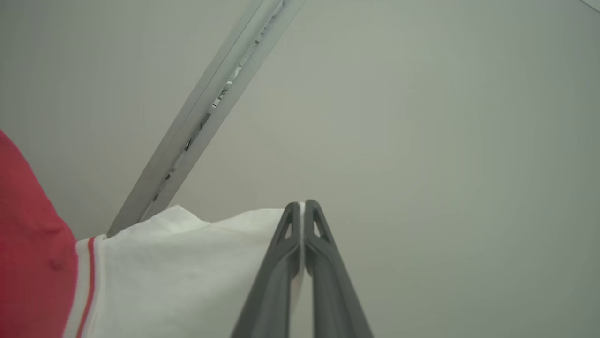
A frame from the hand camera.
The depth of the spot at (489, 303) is 339 millimeters.
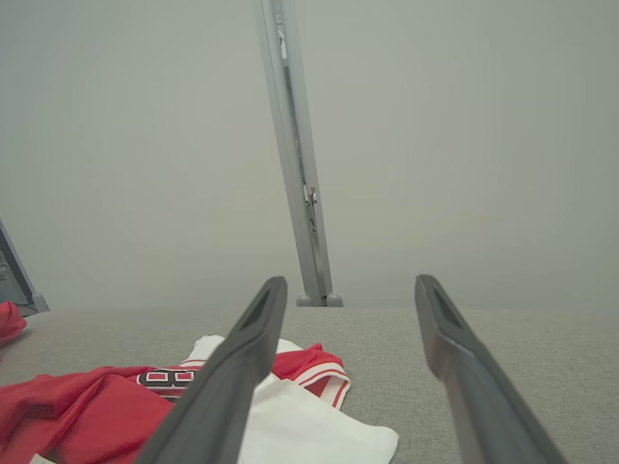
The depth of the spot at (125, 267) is 921 millimeters.
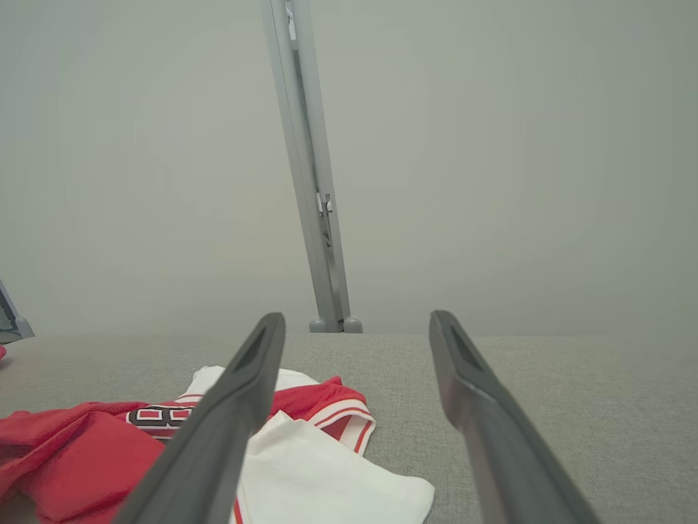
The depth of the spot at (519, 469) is 60 millimeters.
